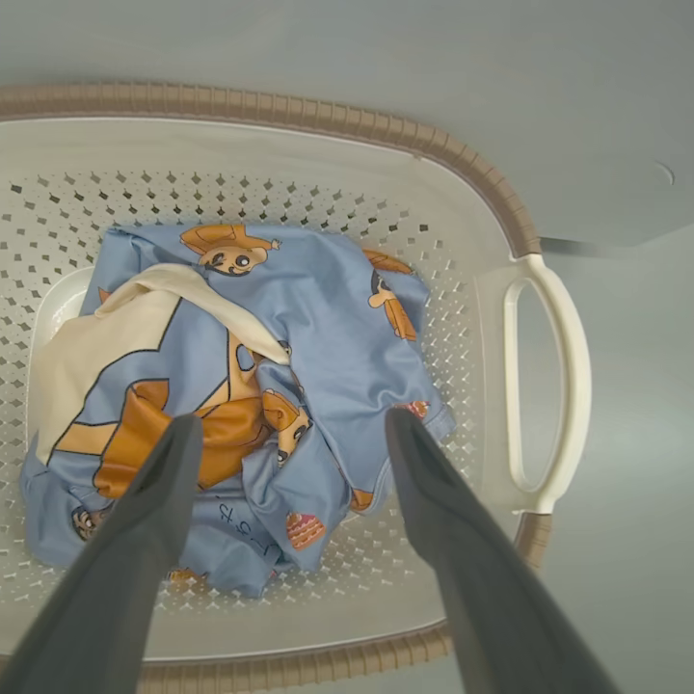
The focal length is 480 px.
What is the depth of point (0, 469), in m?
0.249
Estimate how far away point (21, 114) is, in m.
0.181
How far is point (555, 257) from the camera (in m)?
0.370
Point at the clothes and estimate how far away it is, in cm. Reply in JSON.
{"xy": [332, 327], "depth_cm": 26.3}
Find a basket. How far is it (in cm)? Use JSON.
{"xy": [187, 102], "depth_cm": 18.9}
